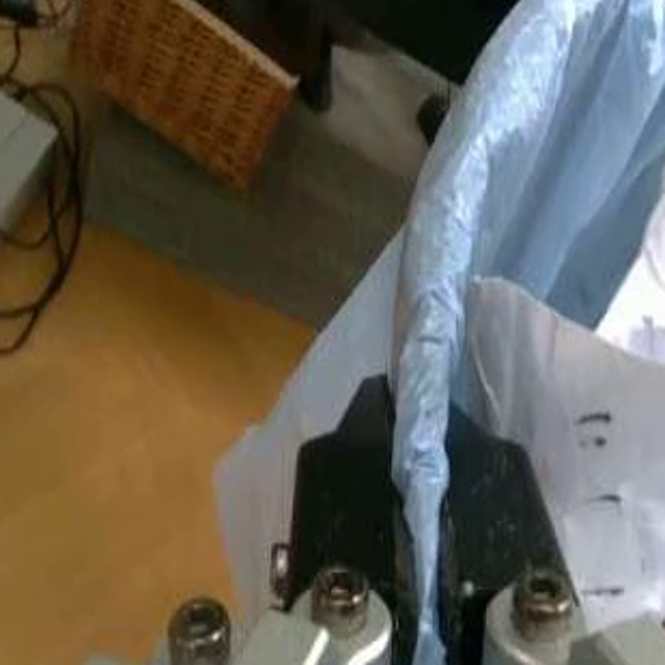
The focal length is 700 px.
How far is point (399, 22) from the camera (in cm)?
24.1
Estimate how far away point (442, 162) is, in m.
0.107
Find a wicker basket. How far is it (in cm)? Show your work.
Position in the image: (145, 41)
Opposite edges: (125, 109), (203, 9)
Size in the image = √((203 - 125)² + (109 - 9)²) = 127 px
Actual size ≈ 17.1 cm
Depth = focal length × actual size / size in the image = 700 × 17.1 / 127 = 94.3 cm
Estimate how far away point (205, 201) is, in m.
1.032
